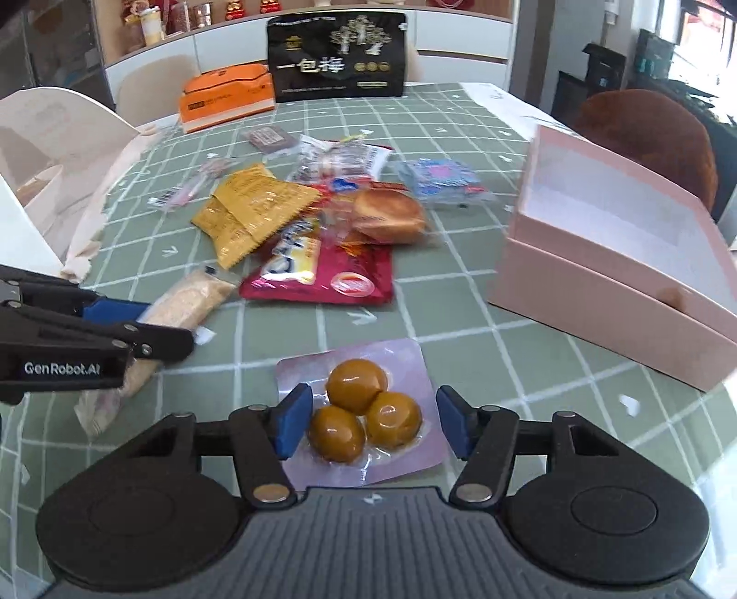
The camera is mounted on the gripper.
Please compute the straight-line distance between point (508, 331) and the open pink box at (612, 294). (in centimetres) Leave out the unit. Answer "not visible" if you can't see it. 6.8
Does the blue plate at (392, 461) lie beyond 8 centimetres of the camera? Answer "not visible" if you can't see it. not visible
